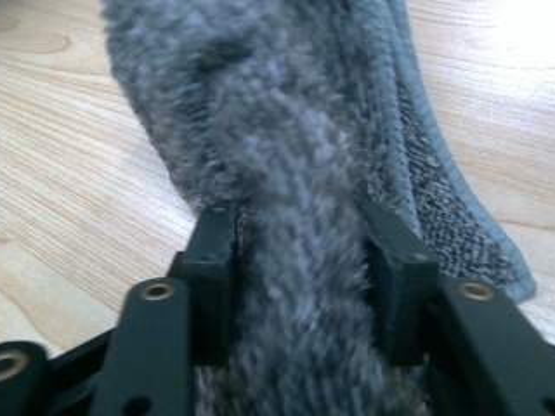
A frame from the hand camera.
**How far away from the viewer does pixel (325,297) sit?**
0.075 m

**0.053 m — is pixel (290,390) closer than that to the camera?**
nope

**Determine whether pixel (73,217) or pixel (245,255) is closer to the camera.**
pixel (245,255)

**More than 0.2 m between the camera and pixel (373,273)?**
nope

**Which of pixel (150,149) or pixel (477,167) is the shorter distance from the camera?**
pixel (477,167)

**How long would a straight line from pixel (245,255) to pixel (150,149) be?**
0.091 m

